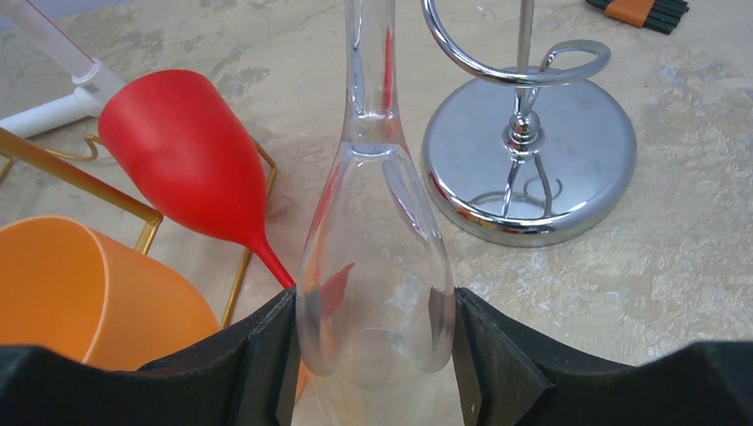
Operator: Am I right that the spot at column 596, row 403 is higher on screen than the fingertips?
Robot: No.
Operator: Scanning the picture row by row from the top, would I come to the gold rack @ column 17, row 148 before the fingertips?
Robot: Yes.
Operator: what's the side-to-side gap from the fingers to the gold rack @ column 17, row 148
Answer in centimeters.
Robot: Around 18.8 cm to the left.
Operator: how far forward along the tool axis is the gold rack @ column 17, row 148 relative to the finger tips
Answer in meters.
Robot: 0.080 m.
